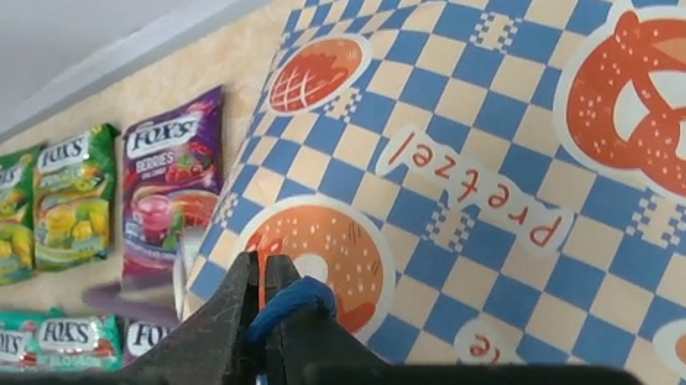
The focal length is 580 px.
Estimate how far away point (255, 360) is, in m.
0.08
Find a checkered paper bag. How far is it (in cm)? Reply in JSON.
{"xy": [496, 142], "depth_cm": 15.7}
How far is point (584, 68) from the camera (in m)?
0.16
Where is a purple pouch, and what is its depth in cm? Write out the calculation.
Pixel: (171, 182)
Edge pixels: (173, 110), (173, 264)
Size in the image = 264 − 110 = 154 px
True size ≈ 14.5 cm
Distance from the camera = focal length × true size ÷ size in the image = 580 × 14.5 ÷ 154 = 54.6 cm
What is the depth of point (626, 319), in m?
0.13
